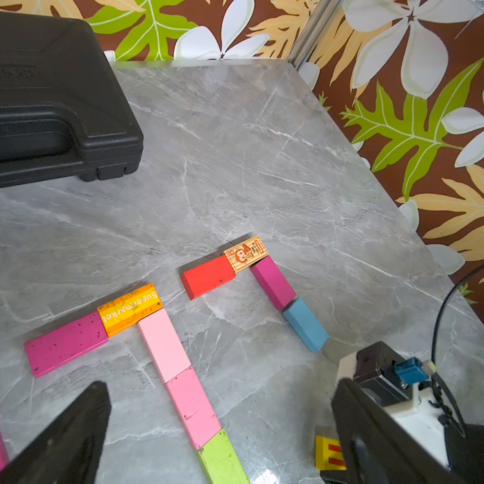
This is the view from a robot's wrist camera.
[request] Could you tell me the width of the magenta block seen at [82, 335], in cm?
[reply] It measures about 2.8 centimetres.
